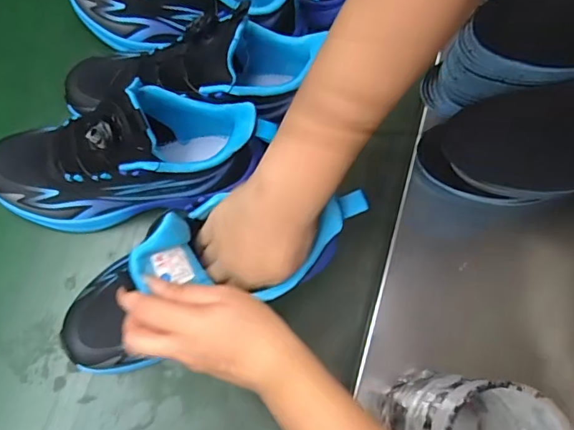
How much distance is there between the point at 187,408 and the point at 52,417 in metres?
0.12

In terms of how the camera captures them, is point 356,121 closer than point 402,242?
Yes

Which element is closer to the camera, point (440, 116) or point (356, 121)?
point (356, 121)

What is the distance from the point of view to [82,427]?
0.41 metres

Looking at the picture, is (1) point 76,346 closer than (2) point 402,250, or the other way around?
(1) point 76,346

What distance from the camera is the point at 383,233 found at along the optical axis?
0.46 m

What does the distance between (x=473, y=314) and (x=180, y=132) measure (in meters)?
0.38

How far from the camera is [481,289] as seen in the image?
1.837 feet

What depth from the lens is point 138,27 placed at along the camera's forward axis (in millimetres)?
480

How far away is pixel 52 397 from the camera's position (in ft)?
1.36

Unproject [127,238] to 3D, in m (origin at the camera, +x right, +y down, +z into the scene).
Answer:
(-0.152, 0.023, 0.455)

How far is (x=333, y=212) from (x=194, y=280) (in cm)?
11.3

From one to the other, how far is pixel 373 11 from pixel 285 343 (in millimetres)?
203

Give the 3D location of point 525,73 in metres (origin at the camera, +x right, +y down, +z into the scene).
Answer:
(0.193, -0.116, 0.419)

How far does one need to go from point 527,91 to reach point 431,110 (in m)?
0.09

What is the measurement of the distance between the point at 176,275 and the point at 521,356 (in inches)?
15.43

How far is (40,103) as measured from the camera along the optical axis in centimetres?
48.4

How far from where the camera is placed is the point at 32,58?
50.2 centimetres

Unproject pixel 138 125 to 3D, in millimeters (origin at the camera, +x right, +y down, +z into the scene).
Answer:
(-104, -63, 336)

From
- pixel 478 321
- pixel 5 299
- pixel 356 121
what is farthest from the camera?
pixel 478 321

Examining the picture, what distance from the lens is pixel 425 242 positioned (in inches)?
22.31

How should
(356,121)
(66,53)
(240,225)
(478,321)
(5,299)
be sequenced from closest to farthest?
1. (356,121)
2. (240,225)
3. (5,299)
4. (66,53)
5. (478,321)

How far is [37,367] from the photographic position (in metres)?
0.42
